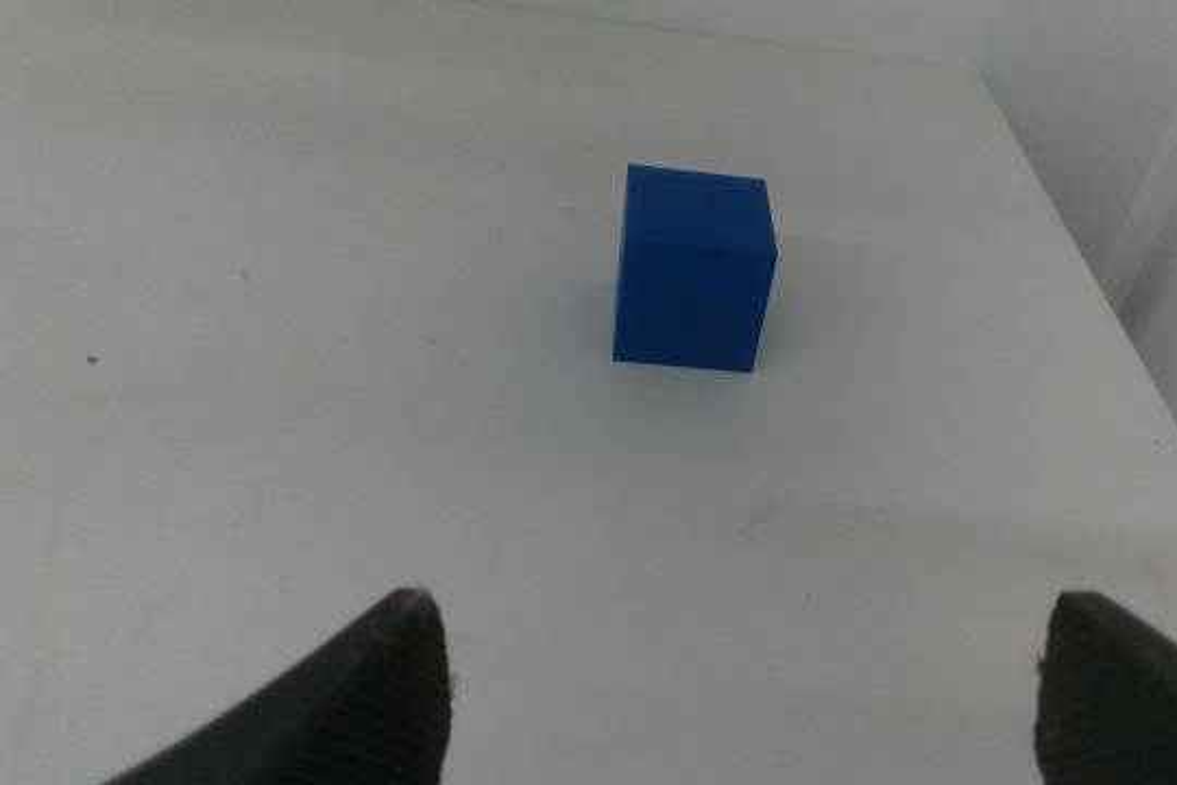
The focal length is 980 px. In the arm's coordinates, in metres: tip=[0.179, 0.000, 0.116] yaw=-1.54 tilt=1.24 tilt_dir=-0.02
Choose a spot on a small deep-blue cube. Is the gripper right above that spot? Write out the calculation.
Small deep-blue cube: at (694, 269)
Spot straight below the gripper: below the picture
Offset right in the picture ≈ 0.002 m
Offset up in the picture ≈ 0.210 m
Picture right, in the arm's axes = (cos(yaw), sin(yaw)) = (cos(-1.54), sin(-1.54)) = (0.031, -1.000)
Picture up, in the arm's axes = (-sin(yaw), cos(yaw)) = (1.000, 0.031)
Move = offset right × picture right + offset up × picture up = 0.002 × (0.031, -1.000) + 0.210 × (1.000, 0.031) = (0.210, 0.005) m
Target = tip + move = (0.179, 0.000) + (0.210, 0.005) = (0.389, 0.005) m
Length of the move = √(0.210² + 0.005²) = 0.210 m
Lined up (within 0.02 m)? 0.210 ≥ 0.02, so no
